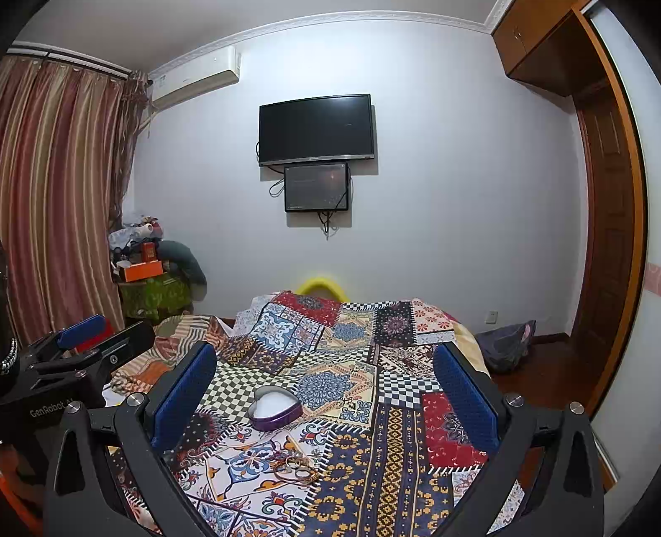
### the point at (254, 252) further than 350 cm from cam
No

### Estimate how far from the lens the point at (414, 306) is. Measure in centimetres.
93.8 cm

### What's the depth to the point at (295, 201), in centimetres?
153.4 cm

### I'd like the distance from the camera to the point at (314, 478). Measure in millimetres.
256 mm

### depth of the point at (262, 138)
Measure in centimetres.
147.9 cm

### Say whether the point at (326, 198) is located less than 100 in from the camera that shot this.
Yes

